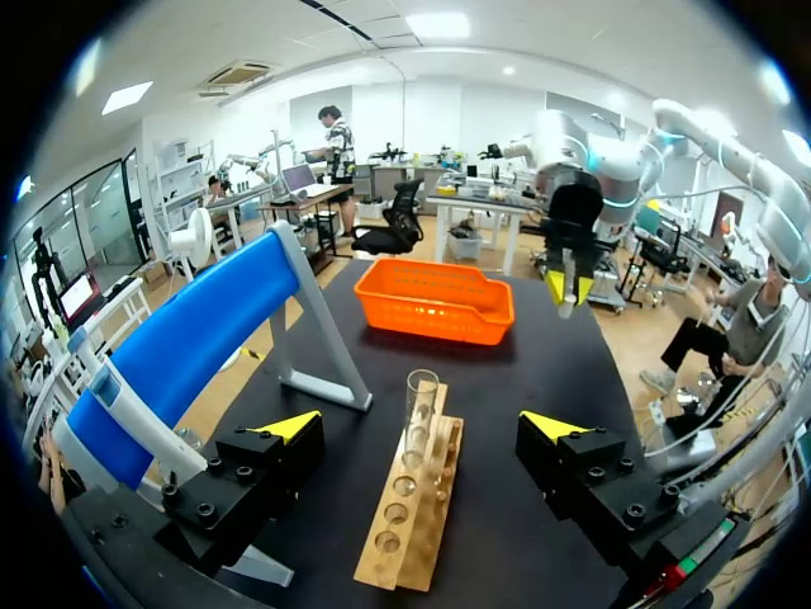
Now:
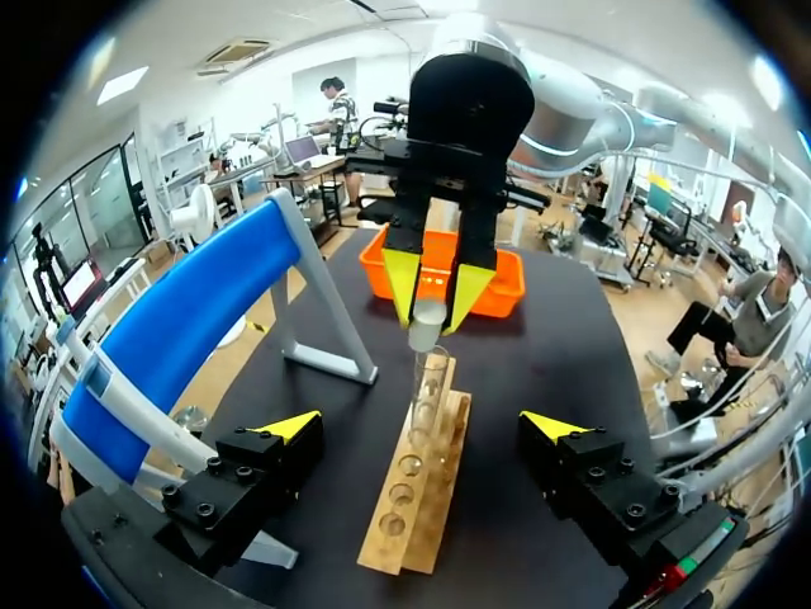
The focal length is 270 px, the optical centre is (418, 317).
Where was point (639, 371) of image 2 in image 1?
[633, 391]
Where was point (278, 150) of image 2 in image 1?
[274, 177]
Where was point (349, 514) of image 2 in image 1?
[345, 534]
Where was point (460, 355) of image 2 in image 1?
[452, 382]
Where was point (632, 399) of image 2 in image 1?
[627, 416]
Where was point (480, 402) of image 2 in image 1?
[472, 426]
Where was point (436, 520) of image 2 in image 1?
[431, 540]
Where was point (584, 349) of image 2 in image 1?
[575, 372]
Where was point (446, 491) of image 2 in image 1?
[440, 512]
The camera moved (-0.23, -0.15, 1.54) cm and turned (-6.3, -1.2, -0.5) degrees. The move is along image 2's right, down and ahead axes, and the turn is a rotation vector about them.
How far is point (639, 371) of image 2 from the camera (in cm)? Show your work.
Same point in image 1: (633, 391)
Lens distortion: too large to triangulate
Depth ≈ 126.3 cm
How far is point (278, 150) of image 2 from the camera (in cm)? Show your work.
Same point in image 1: (274, 177)
Lens distortion: too large to triangulate
Depth ≈ 203.5 cm
